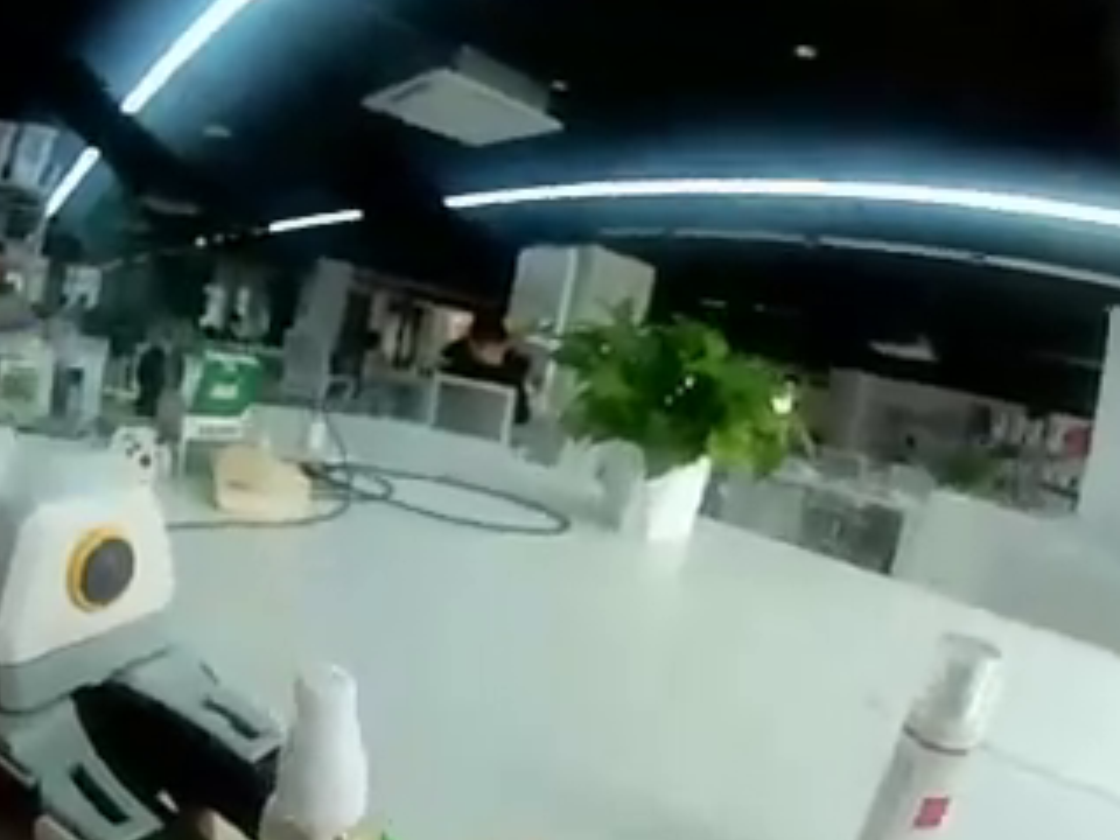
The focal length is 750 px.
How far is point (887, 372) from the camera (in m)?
5.322
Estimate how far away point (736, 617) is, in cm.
73.7
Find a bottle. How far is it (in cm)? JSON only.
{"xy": [911, 810], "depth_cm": 26.9}
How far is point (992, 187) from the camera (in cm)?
321.8
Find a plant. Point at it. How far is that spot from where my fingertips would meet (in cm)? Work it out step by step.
Where the fingertips would meet: pixel (644, 806), depth ≈ 12.8 cm
Plant: pixel (663, 390), depth ≈ 94.7 cm
Ahead = object depth - fingertip depth = 94.7 - 12.8 = 81.9 cm
Right of the fingertips ≈ 9.3 cm
Down from the fingertips ≈ -20.1 cm
Straight-line distance = sqrt(ahead^2 + right^2 + down^2) = sqrt(81.9^2 + 9.3^2 + (-20.1)^2) = 84.8 cm
